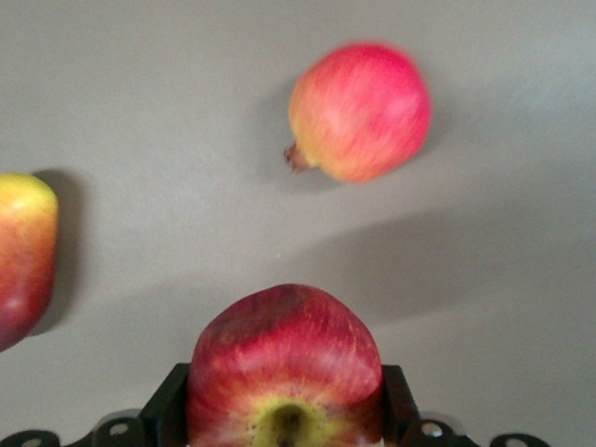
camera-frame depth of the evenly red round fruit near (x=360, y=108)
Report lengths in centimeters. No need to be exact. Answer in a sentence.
Looking through the camera, the evenly red round fruit near (x=360, y=108) is about 21 cm away.
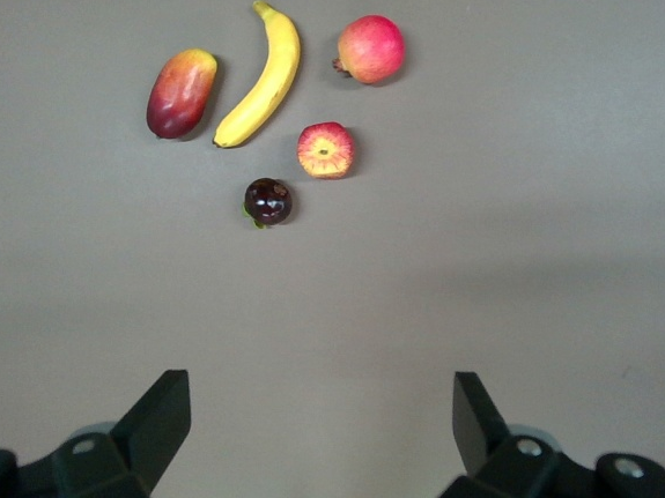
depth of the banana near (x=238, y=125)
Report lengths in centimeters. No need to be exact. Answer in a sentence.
Looking through the camera, the banana near (x=238, y=125) is about 56 cm away.
